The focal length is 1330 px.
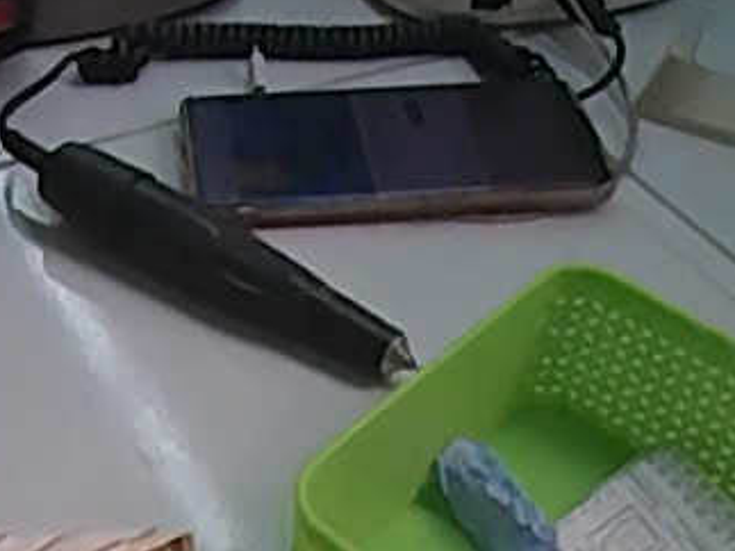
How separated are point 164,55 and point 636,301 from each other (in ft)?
0.847

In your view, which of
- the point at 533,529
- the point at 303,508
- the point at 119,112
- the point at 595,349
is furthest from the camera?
the point at 119,112

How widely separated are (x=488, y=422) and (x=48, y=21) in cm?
30.3

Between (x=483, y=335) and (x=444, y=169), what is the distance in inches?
6.10

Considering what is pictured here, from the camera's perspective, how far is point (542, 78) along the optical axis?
55.7 centimetres

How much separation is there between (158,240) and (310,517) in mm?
162

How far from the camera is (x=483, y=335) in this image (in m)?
0.360

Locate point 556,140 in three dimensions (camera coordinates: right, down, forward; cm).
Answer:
(7.3, -5.3, 51.7)

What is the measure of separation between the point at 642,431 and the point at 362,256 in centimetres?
14.3

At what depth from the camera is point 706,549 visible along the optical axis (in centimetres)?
37.2

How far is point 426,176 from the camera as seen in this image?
0.499 meters

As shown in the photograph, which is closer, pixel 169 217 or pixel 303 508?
pixel 303 508

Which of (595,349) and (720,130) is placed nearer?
(595,349)

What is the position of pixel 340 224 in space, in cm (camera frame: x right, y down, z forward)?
(-1.0, -1.9, 49.1)

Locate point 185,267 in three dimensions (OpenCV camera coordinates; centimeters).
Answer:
(-6.1, -0.3, 44.0)

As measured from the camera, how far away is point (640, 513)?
377 millimetres

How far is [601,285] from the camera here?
385mm

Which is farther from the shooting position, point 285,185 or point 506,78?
point 506,78

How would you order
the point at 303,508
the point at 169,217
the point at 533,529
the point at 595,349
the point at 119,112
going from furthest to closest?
the point at 119,112
the point at 169,217
the point at 595,349
the point at 533,529
the point at 303,508

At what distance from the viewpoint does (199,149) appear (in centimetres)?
50.5

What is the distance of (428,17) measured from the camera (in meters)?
0.592

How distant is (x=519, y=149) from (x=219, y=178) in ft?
0.383

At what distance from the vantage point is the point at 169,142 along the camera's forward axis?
53.0cm
